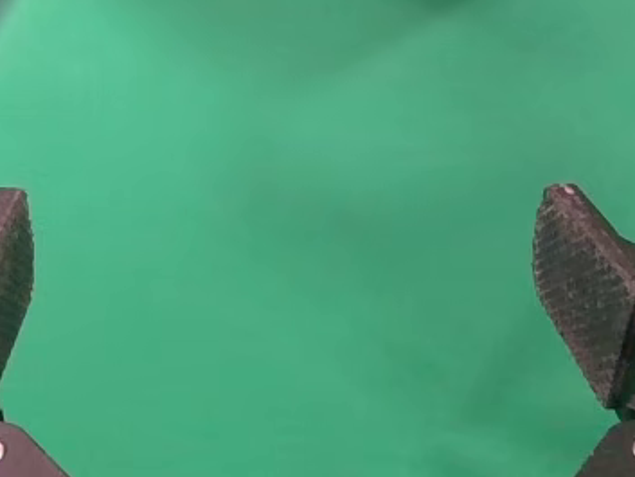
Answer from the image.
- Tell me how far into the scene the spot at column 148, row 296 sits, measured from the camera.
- 0.32 m from the camera.
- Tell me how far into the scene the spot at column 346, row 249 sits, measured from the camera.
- 0.30 m from the camera.
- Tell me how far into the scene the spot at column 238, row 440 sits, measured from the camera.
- 0.31 m from the camera.
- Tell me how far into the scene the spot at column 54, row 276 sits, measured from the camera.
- 0.34 m from the camera.
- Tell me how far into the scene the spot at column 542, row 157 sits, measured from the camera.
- 0.28 m from the camera.
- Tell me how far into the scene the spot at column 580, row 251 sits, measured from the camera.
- 0.14 m from the camera.
